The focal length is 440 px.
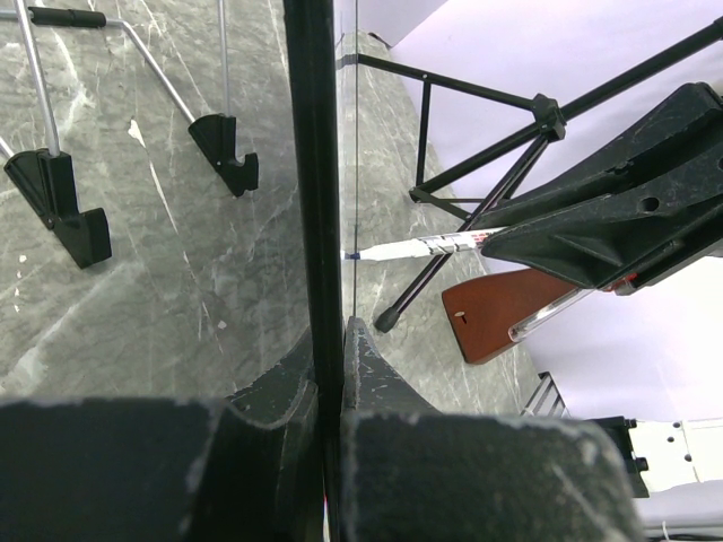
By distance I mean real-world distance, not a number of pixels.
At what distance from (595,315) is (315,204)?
81.3 centimetres

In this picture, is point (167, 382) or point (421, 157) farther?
point (421, 157)

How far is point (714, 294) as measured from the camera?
2.199 feet

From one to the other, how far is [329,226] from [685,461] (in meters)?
0.540

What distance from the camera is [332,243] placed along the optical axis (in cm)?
7.5

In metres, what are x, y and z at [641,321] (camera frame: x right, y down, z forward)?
(0.468, 0.079, 0.728)

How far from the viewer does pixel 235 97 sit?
44.4 cm

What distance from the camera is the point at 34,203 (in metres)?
0.256

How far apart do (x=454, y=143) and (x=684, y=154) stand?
666 mm

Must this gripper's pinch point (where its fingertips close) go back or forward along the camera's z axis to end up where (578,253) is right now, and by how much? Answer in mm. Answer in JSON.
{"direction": "forward", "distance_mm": 95}

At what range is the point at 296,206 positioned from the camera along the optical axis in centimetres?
44.9

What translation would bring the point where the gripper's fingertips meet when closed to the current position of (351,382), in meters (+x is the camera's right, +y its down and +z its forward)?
(0.004, 0.004, -0.059)

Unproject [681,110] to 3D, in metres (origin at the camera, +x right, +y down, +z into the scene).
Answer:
(0.154, -0.079, 0.210)

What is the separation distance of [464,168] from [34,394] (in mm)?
514

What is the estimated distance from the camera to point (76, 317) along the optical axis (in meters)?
0.254

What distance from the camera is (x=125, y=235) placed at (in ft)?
0.975

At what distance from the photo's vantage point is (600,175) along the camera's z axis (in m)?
0.223

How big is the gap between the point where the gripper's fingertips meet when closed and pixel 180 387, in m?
0.184

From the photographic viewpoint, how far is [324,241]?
0.074m

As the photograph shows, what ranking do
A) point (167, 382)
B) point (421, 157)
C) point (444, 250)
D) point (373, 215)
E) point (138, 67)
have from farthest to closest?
point (421, 157) > point (373, 215) > point (138, 67) > point (167, 382) > point (444, 250)

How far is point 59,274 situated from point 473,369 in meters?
0.498

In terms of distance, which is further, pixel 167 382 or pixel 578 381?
pixel 578 381

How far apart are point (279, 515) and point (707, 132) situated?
0.254 meters

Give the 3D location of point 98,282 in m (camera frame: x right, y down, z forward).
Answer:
(-0.162, 0.006, 0.272)

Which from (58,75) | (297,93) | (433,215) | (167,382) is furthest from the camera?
(433,215)

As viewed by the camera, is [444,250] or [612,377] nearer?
[444,250]

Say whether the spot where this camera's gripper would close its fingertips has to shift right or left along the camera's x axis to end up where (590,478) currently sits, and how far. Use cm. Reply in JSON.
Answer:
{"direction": "right", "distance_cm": 2.2}
